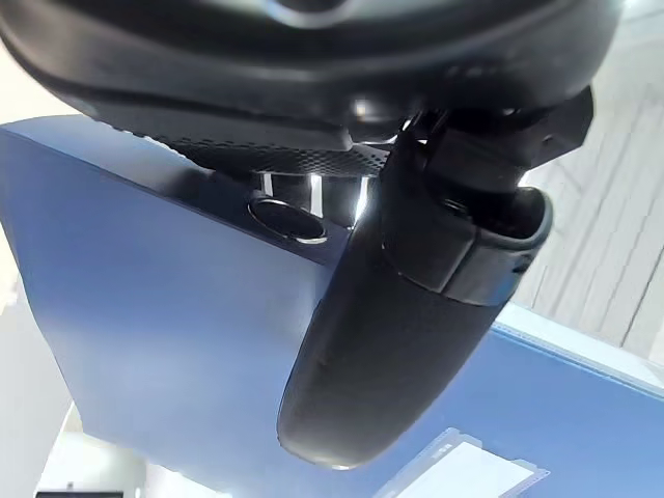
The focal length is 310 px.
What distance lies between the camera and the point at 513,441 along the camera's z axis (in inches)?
5.48

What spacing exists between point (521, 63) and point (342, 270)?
0.136 feet

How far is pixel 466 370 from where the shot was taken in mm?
119

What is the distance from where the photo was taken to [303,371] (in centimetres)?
6.9

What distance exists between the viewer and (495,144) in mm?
51

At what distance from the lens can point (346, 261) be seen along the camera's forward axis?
0.197 ft

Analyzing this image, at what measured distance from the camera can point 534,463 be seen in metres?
0.14

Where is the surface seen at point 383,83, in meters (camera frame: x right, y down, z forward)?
(0.006, -0.027, 0.045)

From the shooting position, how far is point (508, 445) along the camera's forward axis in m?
0.14

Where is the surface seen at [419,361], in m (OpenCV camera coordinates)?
(0.015, 0.019, 0.062)

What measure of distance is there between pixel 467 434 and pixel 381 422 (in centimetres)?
9.6

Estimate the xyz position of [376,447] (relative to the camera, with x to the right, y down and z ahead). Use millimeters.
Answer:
(8, 44, 75)

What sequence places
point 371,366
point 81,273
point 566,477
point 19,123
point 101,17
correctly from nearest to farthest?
1. point 101,17
2. point 371,366
3. point 19,123
4. point 81,273
5. point 566,477

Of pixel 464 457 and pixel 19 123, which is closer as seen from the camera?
pixel 19 123

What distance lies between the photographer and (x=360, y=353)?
6.1 centimetres

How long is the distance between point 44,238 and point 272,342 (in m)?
0.08

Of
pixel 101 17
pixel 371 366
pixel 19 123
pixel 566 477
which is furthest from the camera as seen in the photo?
pixel 566 477

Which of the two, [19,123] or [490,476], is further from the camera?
[490,476]

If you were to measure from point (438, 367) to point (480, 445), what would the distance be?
11.4 centimetres

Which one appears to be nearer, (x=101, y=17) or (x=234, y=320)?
(x=101, y=17)

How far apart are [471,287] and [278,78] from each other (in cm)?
4.6

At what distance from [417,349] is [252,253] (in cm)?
5.6

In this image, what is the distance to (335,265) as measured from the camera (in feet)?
0.30
